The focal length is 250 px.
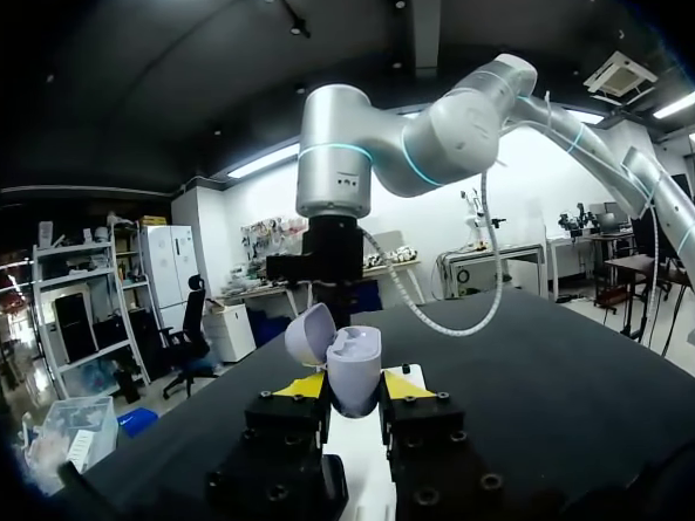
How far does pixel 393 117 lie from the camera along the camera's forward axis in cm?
28.8

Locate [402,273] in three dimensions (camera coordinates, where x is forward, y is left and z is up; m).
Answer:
(2.936, -0.664, -0.152)

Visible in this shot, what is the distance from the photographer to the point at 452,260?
2.142m

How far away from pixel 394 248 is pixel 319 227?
9.344 feet

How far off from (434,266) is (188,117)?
381.5 centimetres

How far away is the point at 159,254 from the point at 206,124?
1.887 metres

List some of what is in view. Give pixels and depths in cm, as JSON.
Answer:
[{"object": "open-lidded lavender plastic earbud case", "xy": [343, 354], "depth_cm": 10.2}]

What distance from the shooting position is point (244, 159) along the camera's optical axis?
318.3 centimetres

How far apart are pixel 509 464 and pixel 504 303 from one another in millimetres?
458

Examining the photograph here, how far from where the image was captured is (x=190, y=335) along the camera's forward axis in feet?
6.284

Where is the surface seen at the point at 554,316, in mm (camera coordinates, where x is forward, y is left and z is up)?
(332, -385, -97)

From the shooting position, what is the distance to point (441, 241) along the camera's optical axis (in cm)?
287.5

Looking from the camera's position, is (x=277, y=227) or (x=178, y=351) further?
(x=277, y=227)

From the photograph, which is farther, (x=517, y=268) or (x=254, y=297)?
(x=254, y=297)

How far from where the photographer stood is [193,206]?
3.236m

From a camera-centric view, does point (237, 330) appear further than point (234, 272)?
No

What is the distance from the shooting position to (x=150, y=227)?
2.441 m

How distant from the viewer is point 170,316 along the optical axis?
247.9 centimetres
